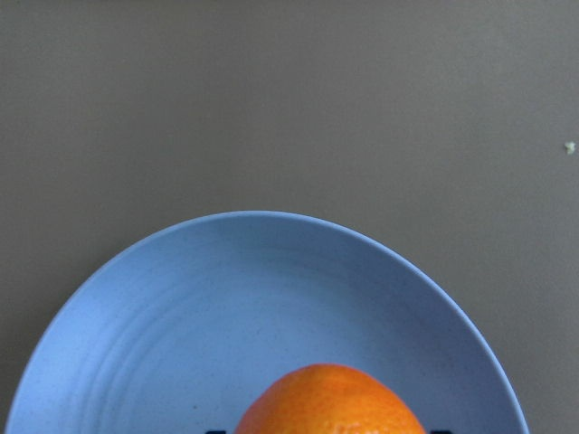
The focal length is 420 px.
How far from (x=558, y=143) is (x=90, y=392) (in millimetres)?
262

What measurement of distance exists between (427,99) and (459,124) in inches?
0.82

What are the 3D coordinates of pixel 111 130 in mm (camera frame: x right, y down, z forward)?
(-105, -50, 246)

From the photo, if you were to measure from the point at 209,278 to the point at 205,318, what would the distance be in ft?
0.067

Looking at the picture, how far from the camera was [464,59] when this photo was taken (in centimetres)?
22.2

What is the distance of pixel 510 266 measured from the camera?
0.200 m

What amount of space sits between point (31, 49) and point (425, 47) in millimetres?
242

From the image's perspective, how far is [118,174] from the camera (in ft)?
0.787

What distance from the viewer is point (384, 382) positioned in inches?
7.60

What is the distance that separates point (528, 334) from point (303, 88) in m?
0.167

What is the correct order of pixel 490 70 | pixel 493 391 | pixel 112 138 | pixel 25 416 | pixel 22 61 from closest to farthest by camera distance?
pixel 493 391, pixel 25 416, pixel 490 70, pixel 112 138, pixel 22 61

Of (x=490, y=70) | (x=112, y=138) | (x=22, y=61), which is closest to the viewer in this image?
(x=490, y=70)

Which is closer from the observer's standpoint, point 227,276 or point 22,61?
point 227,276

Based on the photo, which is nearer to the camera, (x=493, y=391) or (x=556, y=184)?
(x=493, y=391)

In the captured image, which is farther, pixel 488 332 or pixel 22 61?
pixel 22 61

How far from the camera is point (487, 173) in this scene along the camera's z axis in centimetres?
20.9

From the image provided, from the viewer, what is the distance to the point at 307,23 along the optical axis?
0.240 m

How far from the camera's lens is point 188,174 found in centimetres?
23.3

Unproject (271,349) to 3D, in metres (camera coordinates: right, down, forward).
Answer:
(-0.009, 0.066, 0.205)

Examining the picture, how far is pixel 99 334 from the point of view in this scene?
0.205 metres

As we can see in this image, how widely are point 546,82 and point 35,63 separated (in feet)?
0.975

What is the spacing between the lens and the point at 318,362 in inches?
7.88

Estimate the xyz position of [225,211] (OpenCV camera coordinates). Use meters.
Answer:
(-0.035, -0.002, 0.226)
